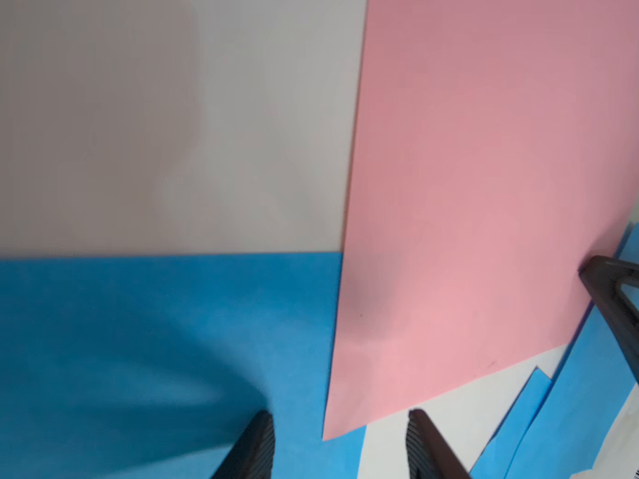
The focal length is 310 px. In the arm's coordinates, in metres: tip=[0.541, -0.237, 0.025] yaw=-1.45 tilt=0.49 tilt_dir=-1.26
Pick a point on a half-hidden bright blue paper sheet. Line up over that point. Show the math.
Half-hidden bright blue paper sheet: pixel (92, 374)
Spot straight below the gripper: (328, 401)
Error right in the image ≈ -0.056 m
Error up in the image ≈ 0.033 m
Image right, in the arm's axes = (cos(yaw), sin(yaw)) = (cos(-1.45), sin(-1.45)) = (0.121, -0.993)
Image up, in the arm's axes = (-sin(yaw), cos(yaw)) = (0.993, 0.121)
Move = error right * image right + error up * image up = -0.056 * (0.121, -0.993) + 0.033 * (0.993, 0.121) = (0.026, 0.060) m
New position = tip + move = (0.541, -0.237) + (0.026, 0.060) = (0.567, -0.177) m
Distance to move = sqrt(0.026^2 + 0.060^2) = 0.065 m
Lined up before moving (within 0.02 m)? 0.065 >= 0.02, so no
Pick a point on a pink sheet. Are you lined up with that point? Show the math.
Pink sheet: pixel (518, 85)
Spot straight below the gripper: (328, 401)
Error right in the image ≈ 0.066 m
Error up in the image ≈ 0.092 m
Image right, in the arm's axes = (cos(yaw), sin(yaw)) = (cos(-1.45), sin(-1.45)) = (0.121, -0.993)
Image up, in the arm's axes = (-sin(yaw), cos(yaw)) = (0.993, 0.121)
Move = error right * image right + error up * image up = 0.066 * (0.121, -0.993) + 0.092 * (0.993, 0.121) = (0.099, -0.054) m
New position = tip + move = (0.541, -0.237) + (0.099, -0.054) = (0.640, -0.291) m
Distance to move = sqrt(0.099^2 + (-0.054)^2) = 0.113 m
Lined up (within 0.02 m)? 0.113 >= 0.02, so no
